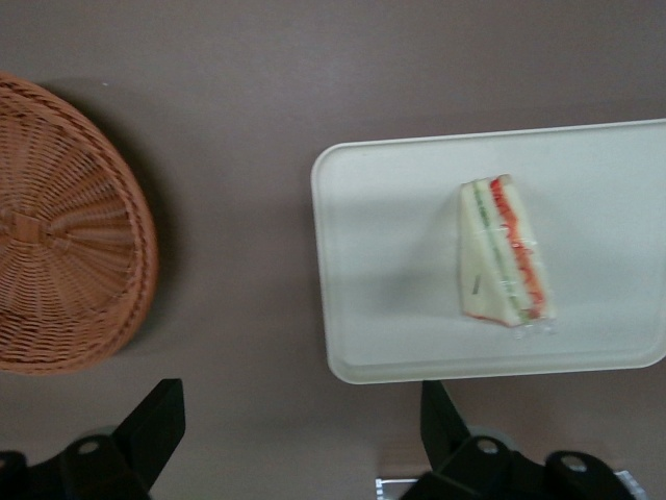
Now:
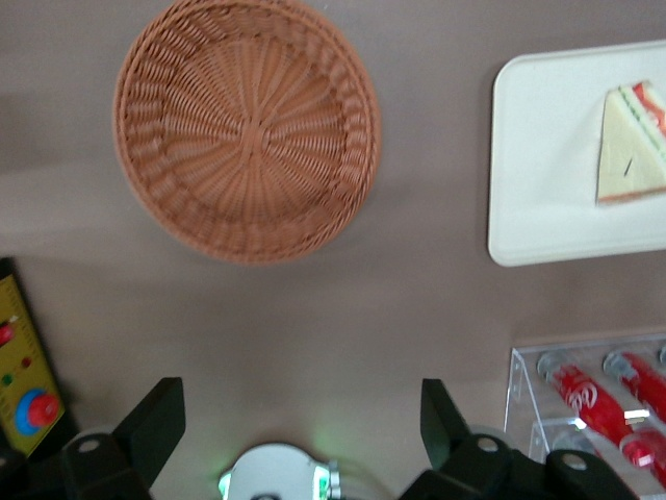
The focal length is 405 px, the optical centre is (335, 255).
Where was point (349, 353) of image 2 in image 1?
[182, 468]
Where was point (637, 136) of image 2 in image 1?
[480, 249]
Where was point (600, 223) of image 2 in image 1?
[472, 338]
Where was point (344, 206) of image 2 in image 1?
[127, 314]
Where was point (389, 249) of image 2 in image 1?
[213, 356]
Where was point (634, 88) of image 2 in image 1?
[491, 183]
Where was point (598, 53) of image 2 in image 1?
[442, 141]
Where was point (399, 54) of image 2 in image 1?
[195, 137]
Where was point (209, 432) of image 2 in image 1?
out of view
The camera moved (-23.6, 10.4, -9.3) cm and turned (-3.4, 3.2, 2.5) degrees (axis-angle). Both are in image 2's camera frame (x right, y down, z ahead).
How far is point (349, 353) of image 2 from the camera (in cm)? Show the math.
In image 1: (182, 468)
Lens distortion: small
Without the rotation = (182, 468) rotated by (3.4, -3.2, -2.5) degrees = (170, 449)
Disparity in x = 170 − 349 = -179 px
Pixels from centre = 170 − 335 = -165 px
Depth = (focal length × move right − pixels from centre × move ahead) ÷ disparity = (405 × (-23.6) − (-165) × (-9.3)) ÷ (-179) = (-9558 − 1534.5) ÷ (-179) = -11092.5 ÷ (-179) = 62.0 cm
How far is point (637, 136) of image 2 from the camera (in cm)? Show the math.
In image 1: (480, 249)
Lens distortion: small
Without the rotation = (480, 249) rotated by (3.4, -3.2, -2.5) degrees = (454, 219)
Disparity in x = 454 − 637 = -183 px
Pixels from centre = 454 − 335 = 119 px
Depth = (focal length × move right − pixels from centre × move ahead) ÷ disparity = (405 × (-23.6) − 119 × (-9.3)) ÷ (-183) = (-9558 − (-1106.7)) ÷ (-183) = -8451.3 ÷ (-183) = 46.2 cm
